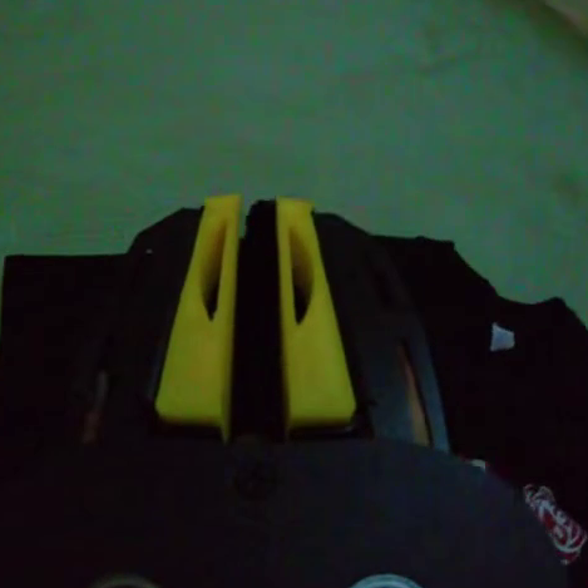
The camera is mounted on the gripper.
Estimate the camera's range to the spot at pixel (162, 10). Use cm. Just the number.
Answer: 34.6
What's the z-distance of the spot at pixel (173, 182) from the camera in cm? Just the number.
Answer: 30.6
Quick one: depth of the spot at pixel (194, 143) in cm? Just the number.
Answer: 31.9
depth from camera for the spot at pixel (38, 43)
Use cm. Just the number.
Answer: 29.2
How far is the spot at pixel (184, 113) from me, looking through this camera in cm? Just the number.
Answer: 32.3
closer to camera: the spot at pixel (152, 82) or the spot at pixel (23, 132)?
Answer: spot at pixel (23, 132)
